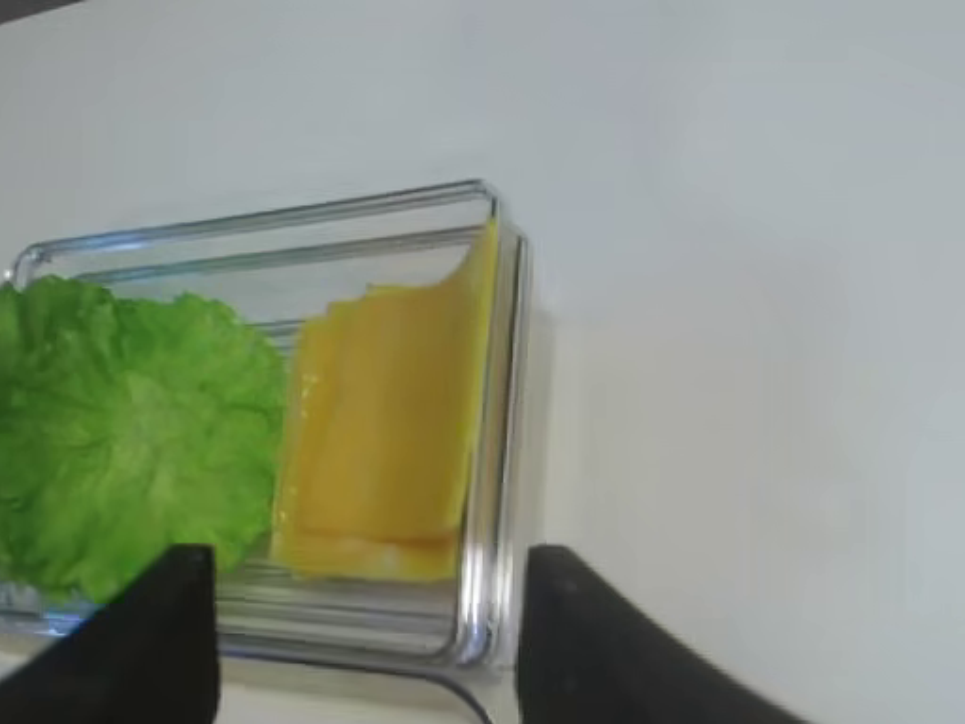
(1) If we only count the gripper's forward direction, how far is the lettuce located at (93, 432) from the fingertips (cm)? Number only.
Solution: 21.3
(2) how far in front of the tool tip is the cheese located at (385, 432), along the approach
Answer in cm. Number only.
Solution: 16.0
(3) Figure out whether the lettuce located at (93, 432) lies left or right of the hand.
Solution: left
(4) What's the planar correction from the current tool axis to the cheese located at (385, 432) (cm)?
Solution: right: 0.6; down: 4.0
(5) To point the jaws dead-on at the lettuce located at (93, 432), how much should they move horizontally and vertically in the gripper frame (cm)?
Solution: left: 10.1; down: 6.1
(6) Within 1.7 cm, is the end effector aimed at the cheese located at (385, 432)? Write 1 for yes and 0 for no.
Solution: 0
